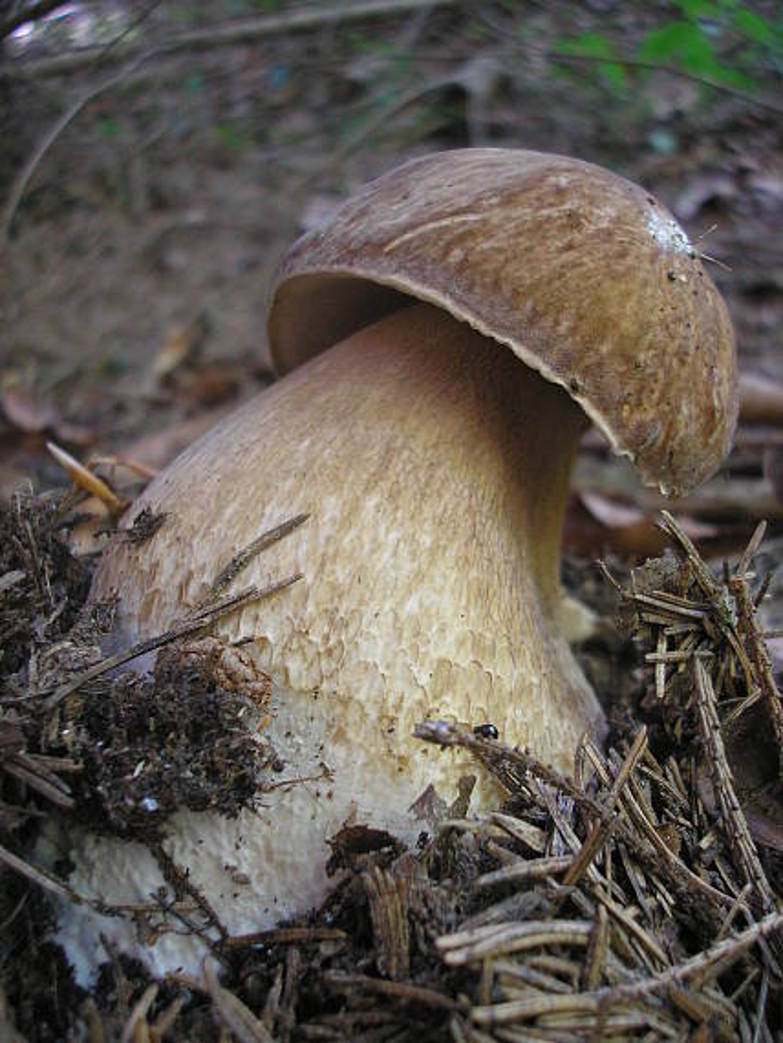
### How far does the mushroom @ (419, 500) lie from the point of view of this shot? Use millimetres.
It's roughly 147 millimetres from the lens.

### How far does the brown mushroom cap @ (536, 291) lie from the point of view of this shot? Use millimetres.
It's roughly 133 millimetres from the lens.

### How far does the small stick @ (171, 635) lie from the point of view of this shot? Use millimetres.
It's roughly 137 millimetres from the lens.

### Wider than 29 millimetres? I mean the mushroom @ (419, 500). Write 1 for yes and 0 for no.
1

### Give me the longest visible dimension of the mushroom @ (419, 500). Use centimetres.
It's about 12.2 centimetres long.

